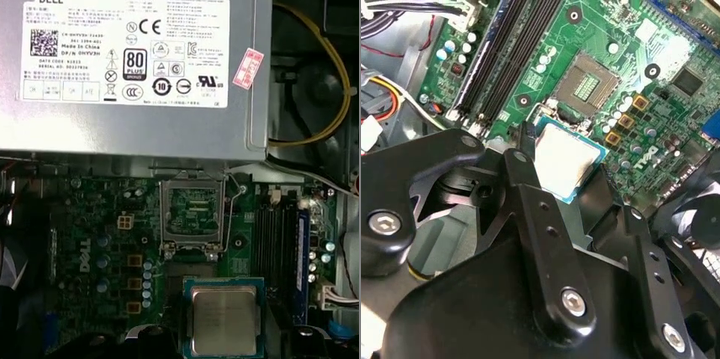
> Is the small square silver-topped cpu near (224, 318) less than 360 mm out from the lens? Answer yes or no.
Yes.
> From the camera, how far is the point at (102, 252) in mm?
Around 269 mm.
> Verify: the point at (286, 64) has smaller depth from the camera than the point at (41, 103). Answer yes or no.
No.
